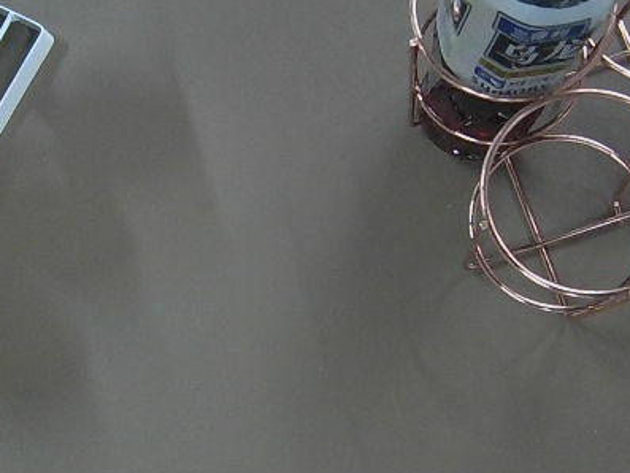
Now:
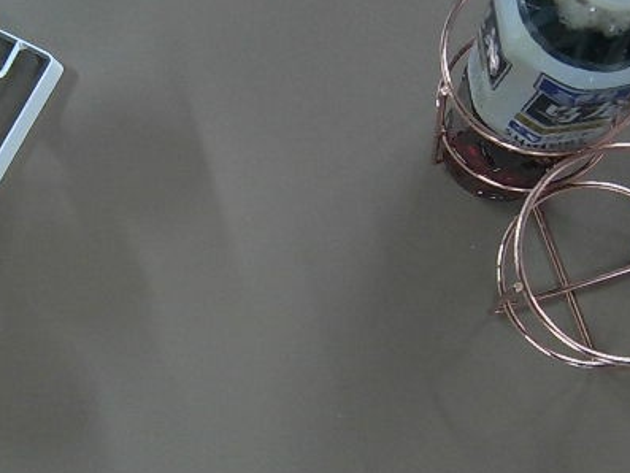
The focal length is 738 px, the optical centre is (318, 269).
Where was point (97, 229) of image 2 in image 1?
[87, 193]
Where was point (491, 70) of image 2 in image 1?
[454, 16]
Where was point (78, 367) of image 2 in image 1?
[68, 326]
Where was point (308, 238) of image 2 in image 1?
[291, 199]
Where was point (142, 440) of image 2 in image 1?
[130, 395]
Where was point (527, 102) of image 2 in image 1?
[488, 44]
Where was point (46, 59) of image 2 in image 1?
[37, 30]
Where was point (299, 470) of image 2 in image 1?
[282, 422]
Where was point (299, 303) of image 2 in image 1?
[282, 262]
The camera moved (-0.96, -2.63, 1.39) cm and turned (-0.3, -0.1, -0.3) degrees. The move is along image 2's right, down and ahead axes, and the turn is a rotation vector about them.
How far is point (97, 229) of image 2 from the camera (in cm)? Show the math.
Same point in image 1: (87, 193)
Lens distortion: small
Corrected for the turn = (87, 193) rotated by (0.3, 0.1, 0.3) degrees = (89, 188)
Shift in y = 188 − 229 = -41 px
Pixels from centre = 188 − 269 = -81 px
Depth = (focal length × move down − pixels from centre × move ahead) ÷ shift = (738 × (-2.63) − (-81) × 1.39) ÷ (-41) = (-1940.94 − (-112.59)) ÷ (-41) = -1828.35 ÷ (-41) = 44.6 cm
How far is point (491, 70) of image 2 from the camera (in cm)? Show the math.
Same point in image 1: (454, 16)
Lens distortion: small
Corrected for the turn = (454, 16) rotated by (0.3, 0.1, 0.3) degrees = (457, 12)
Shift in y = 12 − 70 = -58 px
Pixels from centre = 12 − 269 = -257 px
Depth = (focal length × move down − pixels from centre × move ahead) ÷ shift = (738 × (-2.63) − (-257) × 1.39) ÷ (-58) = (-1940.94 − (-357.23)) ÷ (-58) = -1583.71 ÷ (-58) = 27.3 cm
